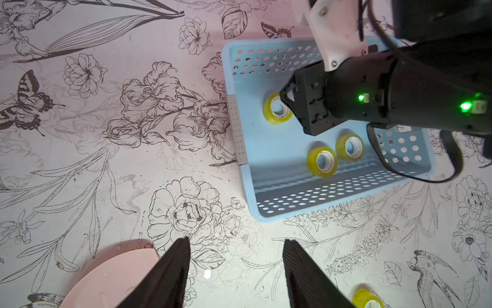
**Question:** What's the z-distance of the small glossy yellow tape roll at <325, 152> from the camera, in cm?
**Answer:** 29.8

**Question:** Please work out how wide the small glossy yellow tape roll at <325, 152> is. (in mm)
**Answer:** 52

